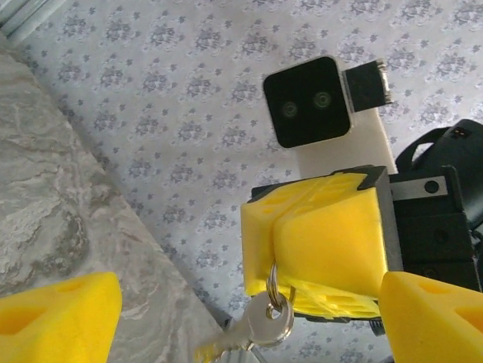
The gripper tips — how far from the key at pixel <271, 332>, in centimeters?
From the end effector fingertips to the key at pixel <271, 332> it is 1.5 centimeters.

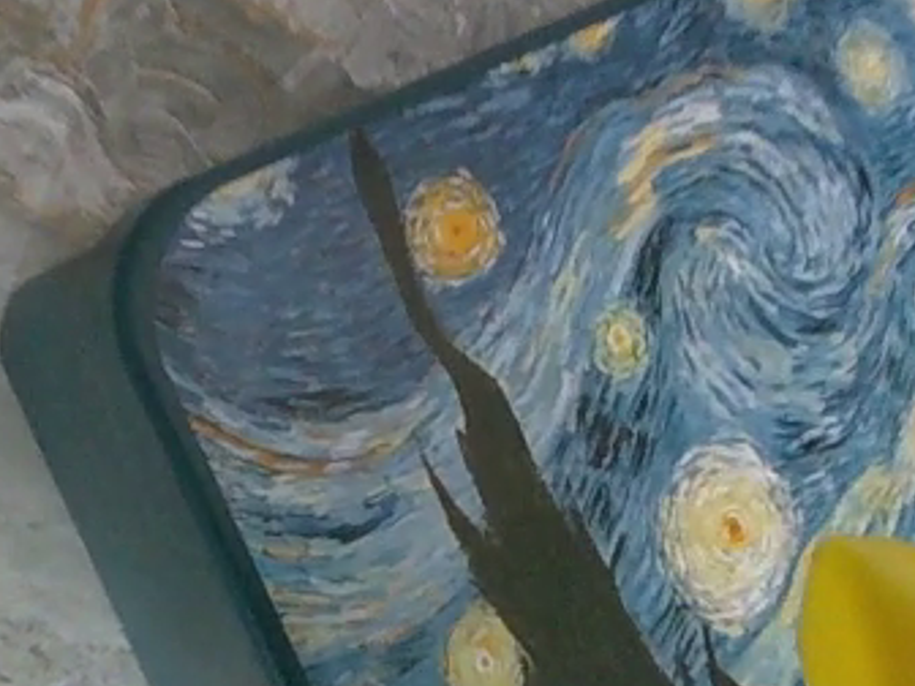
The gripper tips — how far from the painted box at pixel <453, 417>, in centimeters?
From the end effector fingertips to the painted box at pixel <453, 417> it is 3.0 centimeters.

